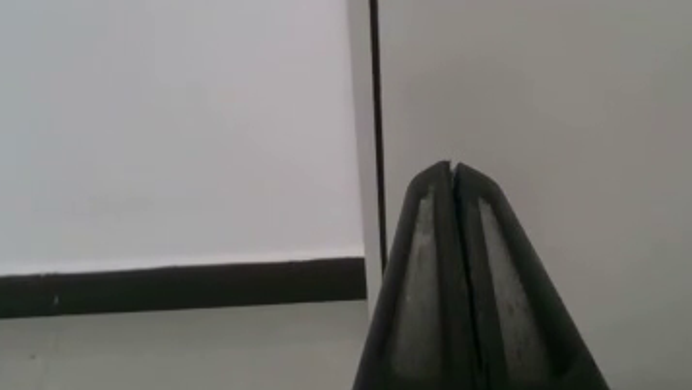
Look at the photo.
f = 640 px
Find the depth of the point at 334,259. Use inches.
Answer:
It's 25.9 inches away.
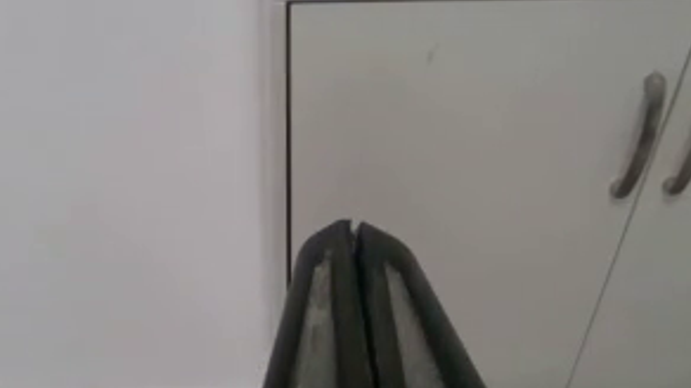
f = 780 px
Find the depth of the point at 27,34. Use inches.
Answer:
It's 25.1 inches away.
